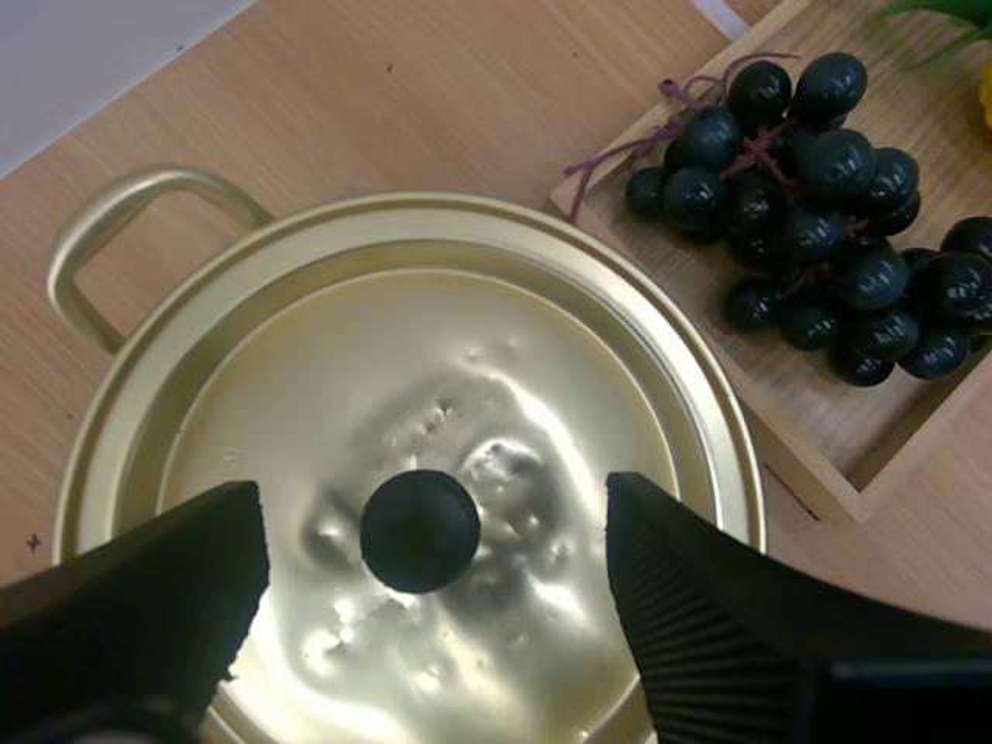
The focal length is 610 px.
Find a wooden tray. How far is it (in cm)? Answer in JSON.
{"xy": [845, 445], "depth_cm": 22.8}
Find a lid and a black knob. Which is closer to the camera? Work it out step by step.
Lid: pixel (383, 337), depth: about 15.6 cm
Black knob: pixel (422, 526), depth: about 12.0 cm
Depths: 12.0 < 15.6
Closer: black knob
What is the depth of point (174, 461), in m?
0.147
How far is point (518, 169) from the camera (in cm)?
24.7
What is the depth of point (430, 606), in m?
0.140
